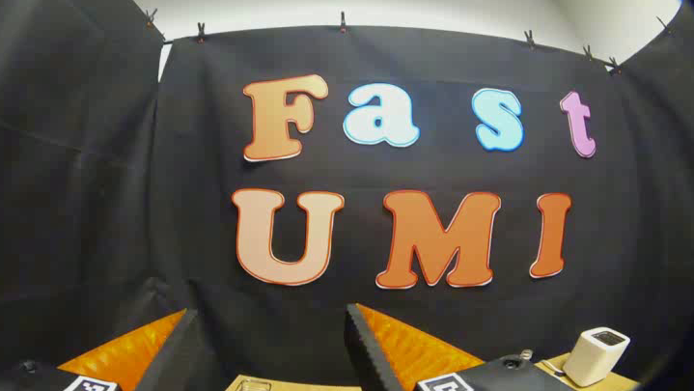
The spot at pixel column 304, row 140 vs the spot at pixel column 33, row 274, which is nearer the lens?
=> the spot at pixel column 33, row 274
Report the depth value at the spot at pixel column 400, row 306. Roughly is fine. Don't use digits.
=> thirty-three inches
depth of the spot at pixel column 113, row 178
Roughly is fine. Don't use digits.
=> twenty-five inches
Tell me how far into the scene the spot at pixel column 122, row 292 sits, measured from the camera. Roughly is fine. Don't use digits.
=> twenty-five inches
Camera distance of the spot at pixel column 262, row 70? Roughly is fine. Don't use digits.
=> thirty-seven inches
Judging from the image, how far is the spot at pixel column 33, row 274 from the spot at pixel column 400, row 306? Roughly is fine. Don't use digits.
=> thirty-five inches
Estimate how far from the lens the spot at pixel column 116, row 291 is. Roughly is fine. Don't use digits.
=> twenty-four inches
